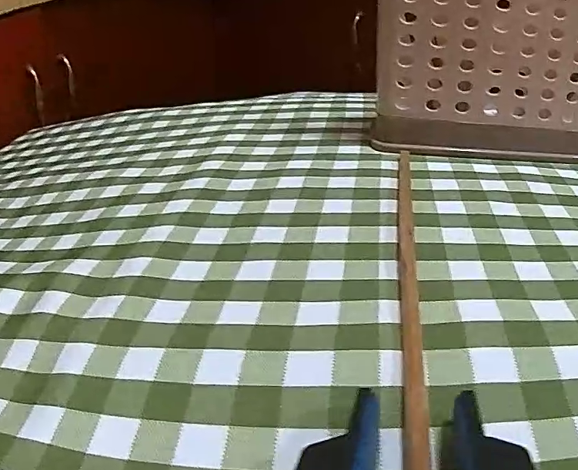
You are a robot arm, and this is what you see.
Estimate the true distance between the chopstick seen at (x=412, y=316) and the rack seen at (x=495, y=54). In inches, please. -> About 7.7 inches apart.
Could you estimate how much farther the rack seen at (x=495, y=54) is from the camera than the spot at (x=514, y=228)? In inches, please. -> About 1.9 inches further away.
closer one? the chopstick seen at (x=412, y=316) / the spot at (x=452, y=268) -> The chopstick seen at (x=412, y=316) is closer.
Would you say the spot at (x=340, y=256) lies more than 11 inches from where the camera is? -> no
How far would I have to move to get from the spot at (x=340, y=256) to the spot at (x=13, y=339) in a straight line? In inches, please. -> About 5.7 inches apart.
